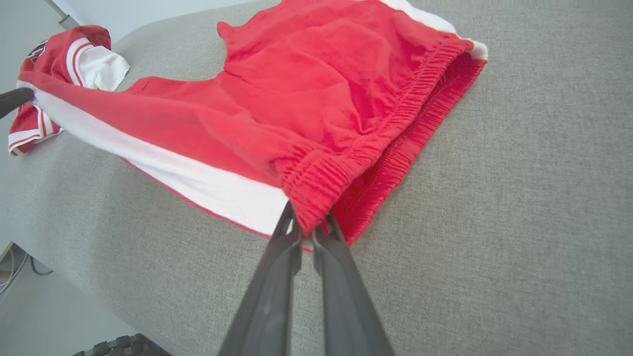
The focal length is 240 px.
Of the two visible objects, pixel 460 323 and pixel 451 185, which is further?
pixel 451 185

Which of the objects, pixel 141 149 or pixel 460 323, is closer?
pixel 460 323

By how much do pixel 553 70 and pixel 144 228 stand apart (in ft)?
1.157

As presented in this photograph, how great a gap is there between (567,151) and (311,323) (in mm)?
187

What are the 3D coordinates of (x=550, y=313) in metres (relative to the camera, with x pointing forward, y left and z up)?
(0.114, -0.117, -0.068)

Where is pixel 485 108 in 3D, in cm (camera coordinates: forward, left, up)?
(16.5, -11.8, 4.7)

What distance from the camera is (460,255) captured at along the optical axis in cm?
13.5

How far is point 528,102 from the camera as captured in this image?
15.9cm

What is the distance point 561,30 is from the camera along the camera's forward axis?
7.23 inches

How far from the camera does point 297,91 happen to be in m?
0.207

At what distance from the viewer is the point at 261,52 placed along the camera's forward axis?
0.812 ft

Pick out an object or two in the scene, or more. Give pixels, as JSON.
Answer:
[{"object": "bunched waistband", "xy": [316, 182]}]

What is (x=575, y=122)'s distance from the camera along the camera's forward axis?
14.5 centimetres

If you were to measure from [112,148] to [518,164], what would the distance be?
266 mm

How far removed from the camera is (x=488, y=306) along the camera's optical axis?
12.3 centimetres

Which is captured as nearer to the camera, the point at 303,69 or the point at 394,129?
the point at 394,129

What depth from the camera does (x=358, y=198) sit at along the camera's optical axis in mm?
154

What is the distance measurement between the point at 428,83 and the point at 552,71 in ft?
0.322
